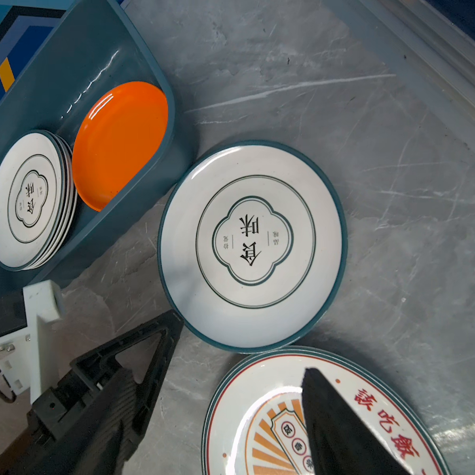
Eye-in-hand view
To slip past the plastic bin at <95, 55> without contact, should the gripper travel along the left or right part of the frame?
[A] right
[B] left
A
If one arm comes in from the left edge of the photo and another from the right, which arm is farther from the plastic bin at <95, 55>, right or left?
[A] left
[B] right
B
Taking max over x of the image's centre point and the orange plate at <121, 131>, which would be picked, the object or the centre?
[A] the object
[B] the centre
B
